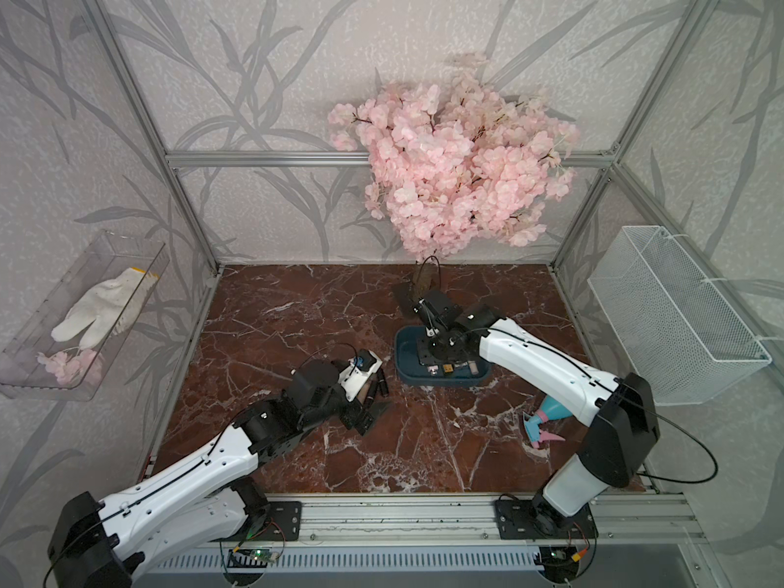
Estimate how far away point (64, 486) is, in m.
0.671
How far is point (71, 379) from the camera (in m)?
0.599
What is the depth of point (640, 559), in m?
0.711
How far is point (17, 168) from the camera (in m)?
0.586
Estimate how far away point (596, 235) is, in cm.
107.5
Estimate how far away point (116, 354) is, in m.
0.644
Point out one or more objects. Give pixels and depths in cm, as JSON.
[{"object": "aluminium front rail", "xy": [641, 519], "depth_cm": 76.8}, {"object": "white work glove", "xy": [107, 307], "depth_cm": 68.9}, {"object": "white wire mesh basket", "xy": [692, 337], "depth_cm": 61.5}, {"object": "right circuit board with wires", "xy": [558, 563], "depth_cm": 71.7}, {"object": "pink cherry blossom tree", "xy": [456, 159], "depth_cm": 61.0}, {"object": "pink flower sprig on shelf", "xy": [86, 367], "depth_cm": 56.9}]
